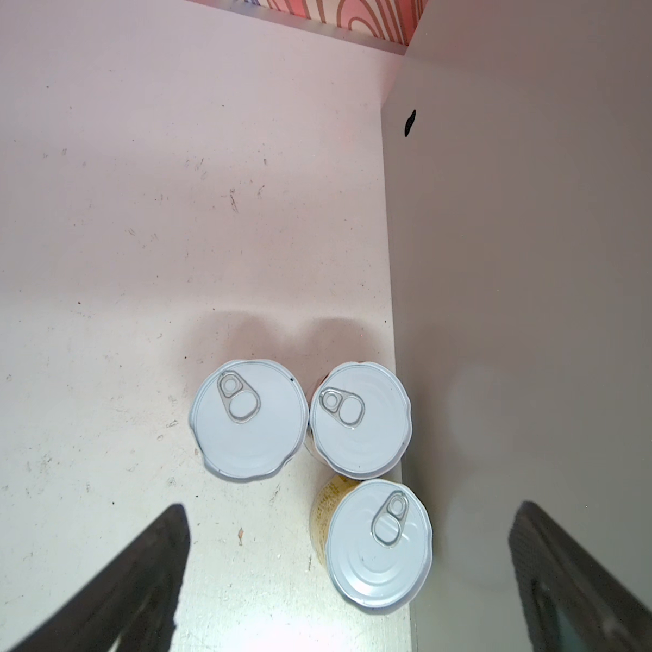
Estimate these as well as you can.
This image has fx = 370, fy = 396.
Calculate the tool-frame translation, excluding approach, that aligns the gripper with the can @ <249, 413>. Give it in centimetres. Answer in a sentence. Go 6.2 cm left and 6.9 cm down.
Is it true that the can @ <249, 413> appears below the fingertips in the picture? No.
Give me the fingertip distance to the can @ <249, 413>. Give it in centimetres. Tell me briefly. Something like 15.7 cm.
